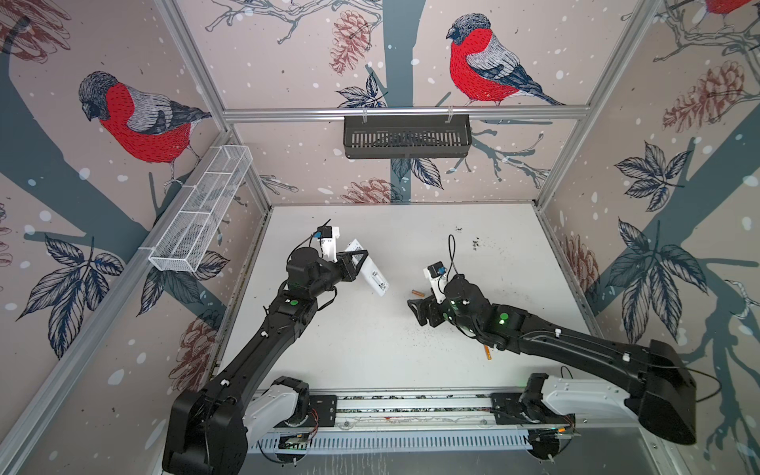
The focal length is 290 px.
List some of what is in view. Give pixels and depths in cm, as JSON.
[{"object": "aluminium front rail", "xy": [379, 411], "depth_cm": 76.2}, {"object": "white slotted cable duct", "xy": [523, 442], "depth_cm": 70.4}]
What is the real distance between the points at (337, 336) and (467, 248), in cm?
56.3
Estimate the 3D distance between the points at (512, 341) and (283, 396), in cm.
48.0
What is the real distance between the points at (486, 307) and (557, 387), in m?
0.236
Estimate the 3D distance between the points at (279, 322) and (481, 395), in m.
0.576
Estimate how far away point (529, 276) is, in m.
1.009
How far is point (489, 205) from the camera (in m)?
1.275
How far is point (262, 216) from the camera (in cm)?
129.0
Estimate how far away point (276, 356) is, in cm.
53.0
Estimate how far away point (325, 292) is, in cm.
68.8
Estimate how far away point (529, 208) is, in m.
1.244
